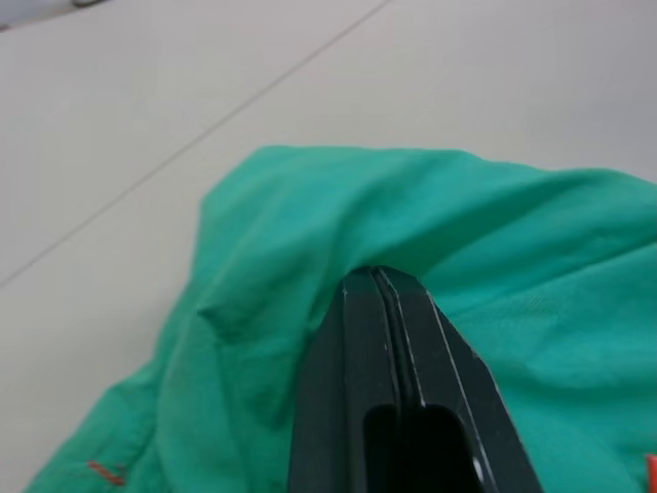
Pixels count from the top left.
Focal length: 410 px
1. Compute the depth of pixel [537, 446] in camera coordinates. Answer in a sentence.
It's roughly 3.0 inches from the lens.
2. Are the camera and pixel [247, 306] less than 6 inches apart? (yes/no)
Yes.
3. Taking depth into account, what's the distance between pixel [623, 298] and pixel [247, 306]? Answer in a sentence.
My estimate is 3.2 inches.
4. Pixel [484, 315] or pixel [317, 355]: which one is nearer the camera? Answer in a sentence.
Pretty sure it's pixel [317, 355].
5. how far is it pixel [537, 446] to pixel [317, 355]
Tell me briefly.
Approximately 1.9 inches.
6. Say whether pixel [623, 298] is located less than 2 inches from the camera that shot this. (yes/no)
No.
7. camera to pixel [426, 354] distance pls
Tell me briefly.
Roughly 2.5 inches.
8. How far away from the viewer does pixel [633, 240] sit? Answer in a sentence.
Pixel [633, 240] sits about 3.6 inches away.
